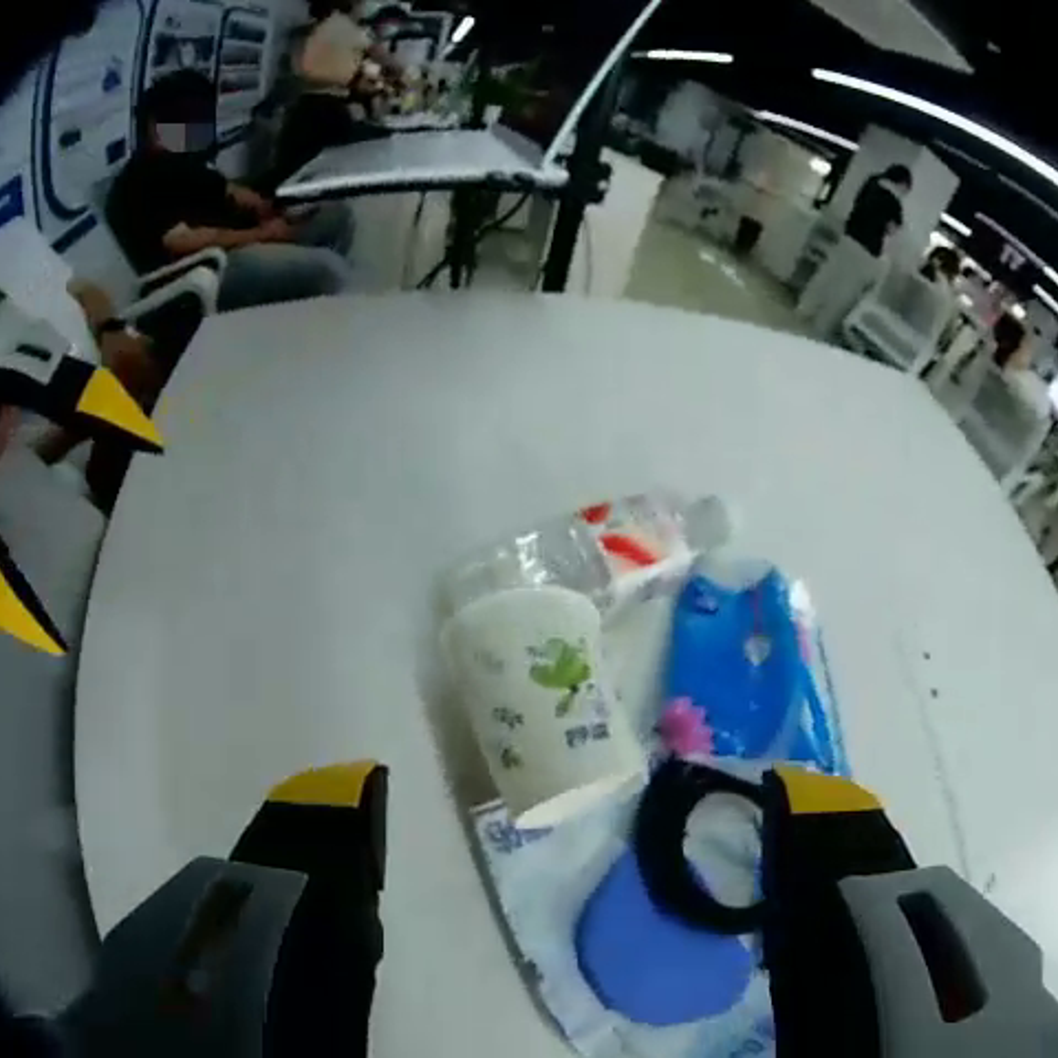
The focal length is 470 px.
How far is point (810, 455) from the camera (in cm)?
41.1
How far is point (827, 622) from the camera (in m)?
0.297
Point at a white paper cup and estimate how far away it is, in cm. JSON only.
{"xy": [558, 743], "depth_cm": 14.3}
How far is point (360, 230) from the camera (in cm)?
113.7
